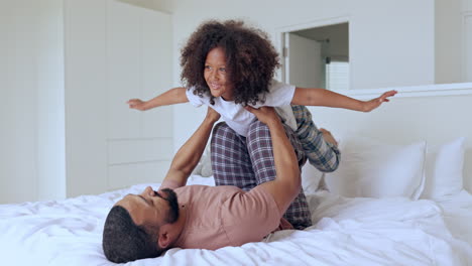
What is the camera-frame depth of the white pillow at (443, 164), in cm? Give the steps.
Edges: (447, 142), (444, 197)
Real span across the view: about 30.5 cm
Span in the image = sqrt((447 - 444)^2 + (197 - 142)^2) = 55 px
Focal length: about 410 px
Distance = focal length * real span / span in the image = 410 * 30.5 / 55 = 227.4 cm
